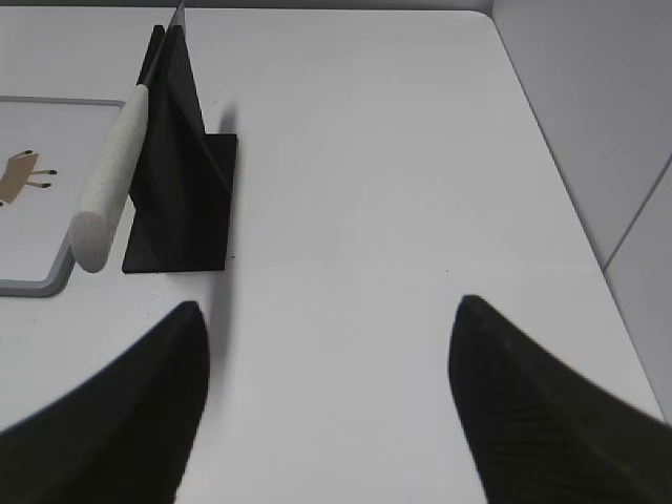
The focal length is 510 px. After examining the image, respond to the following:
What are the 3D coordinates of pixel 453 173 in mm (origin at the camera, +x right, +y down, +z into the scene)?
(106, -54, 475)

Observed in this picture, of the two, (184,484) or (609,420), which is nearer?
(609,420)

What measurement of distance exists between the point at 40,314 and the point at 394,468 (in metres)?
0.269

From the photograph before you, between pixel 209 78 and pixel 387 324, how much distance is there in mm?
336

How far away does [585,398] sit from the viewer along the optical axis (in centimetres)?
7.8

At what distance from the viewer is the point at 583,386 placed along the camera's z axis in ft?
0.269

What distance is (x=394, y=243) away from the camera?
42.4 cm

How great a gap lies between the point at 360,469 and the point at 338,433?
2.5 centimetres

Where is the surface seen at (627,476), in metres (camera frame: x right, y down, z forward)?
(0.032, 0.027, 0.058)

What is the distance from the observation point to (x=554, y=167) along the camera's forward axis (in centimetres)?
48.5

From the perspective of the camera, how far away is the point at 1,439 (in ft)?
0.226

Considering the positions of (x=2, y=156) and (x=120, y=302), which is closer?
(x=120, y=302)

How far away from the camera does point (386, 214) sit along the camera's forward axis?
443mm

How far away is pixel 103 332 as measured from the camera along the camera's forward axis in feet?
1.206

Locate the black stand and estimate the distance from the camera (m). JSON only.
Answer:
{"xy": [180, 201], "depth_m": 0.386}

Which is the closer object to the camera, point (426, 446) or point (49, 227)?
point (426, 446)

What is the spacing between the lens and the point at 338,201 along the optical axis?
450 millimetres

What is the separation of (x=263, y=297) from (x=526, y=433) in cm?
32.0
